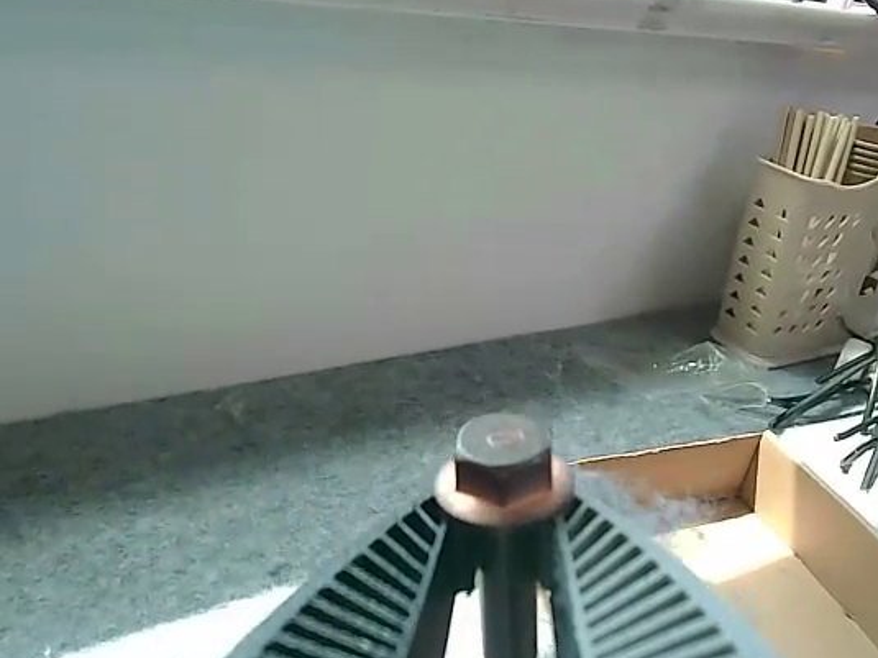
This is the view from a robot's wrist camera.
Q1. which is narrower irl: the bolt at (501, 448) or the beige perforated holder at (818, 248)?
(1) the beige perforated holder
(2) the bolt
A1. (2)

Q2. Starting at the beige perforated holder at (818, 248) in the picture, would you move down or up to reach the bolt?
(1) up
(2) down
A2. (2)

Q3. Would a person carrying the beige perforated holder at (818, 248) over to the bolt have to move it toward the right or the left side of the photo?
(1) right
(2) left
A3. (2)

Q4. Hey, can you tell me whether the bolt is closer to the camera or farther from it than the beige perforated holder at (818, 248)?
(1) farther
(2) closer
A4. (2)

